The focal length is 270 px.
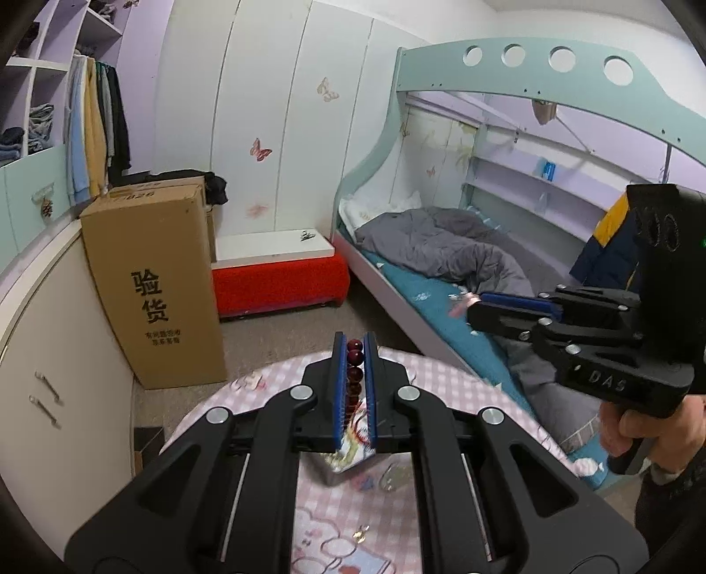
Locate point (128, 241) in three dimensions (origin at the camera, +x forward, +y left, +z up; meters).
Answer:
(0.608, 0.682, 0.094)

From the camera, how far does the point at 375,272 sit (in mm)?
1327

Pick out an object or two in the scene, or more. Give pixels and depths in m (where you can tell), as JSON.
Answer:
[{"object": "dark red bead bracelet", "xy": [354, 375]}, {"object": "box", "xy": [349, 455], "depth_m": 0.274}]

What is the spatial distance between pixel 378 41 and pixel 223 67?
0.896 metres

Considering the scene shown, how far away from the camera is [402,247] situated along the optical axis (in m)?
1.351

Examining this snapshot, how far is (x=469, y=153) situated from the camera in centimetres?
190.0

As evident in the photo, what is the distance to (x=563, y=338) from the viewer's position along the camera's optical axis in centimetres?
9.9

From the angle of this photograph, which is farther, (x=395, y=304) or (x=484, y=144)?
(x=484, y=144)

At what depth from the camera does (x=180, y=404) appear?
0.888m

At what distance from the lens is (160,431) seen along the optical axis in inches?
29.13

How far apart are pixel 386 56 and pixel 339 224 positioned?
1.123 metres

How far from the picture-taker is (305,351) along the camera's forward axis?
4.304 ft

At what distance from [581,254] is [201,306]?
177.3 centimetres

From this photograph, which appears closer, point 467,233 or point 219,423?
point 219,423

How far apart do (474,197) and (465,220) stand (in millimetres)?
639

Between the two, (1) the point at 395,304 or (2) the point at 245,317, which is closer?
(1) the point at 395,304

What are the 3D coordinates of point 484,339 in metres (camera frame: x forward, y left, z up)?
(0.926, -0.490, -0.250)

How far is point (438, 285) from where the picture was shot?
1220 millimetres
